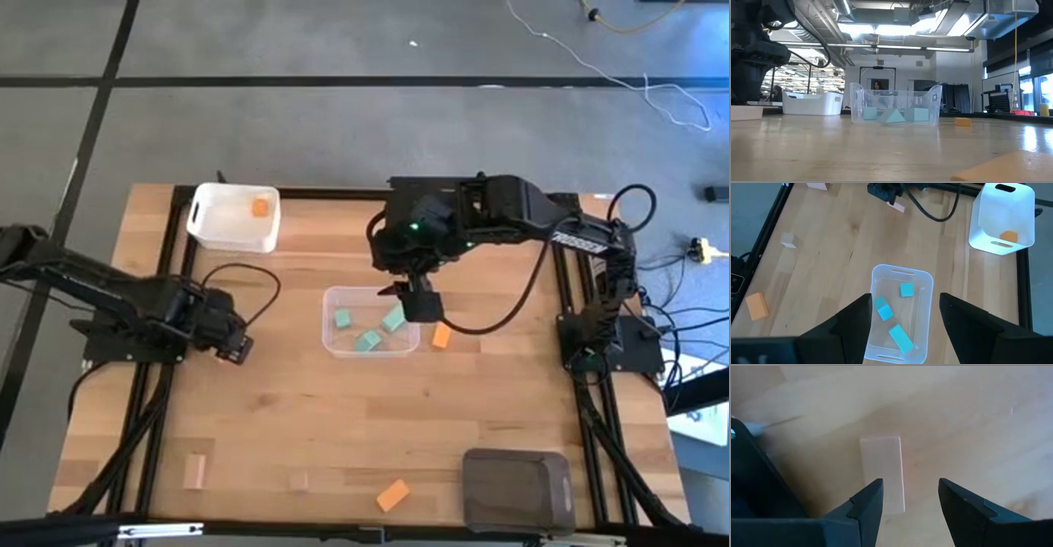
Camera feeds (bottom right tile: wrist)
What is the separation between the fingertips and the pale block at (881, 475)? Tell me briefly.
It's 4.5cm.
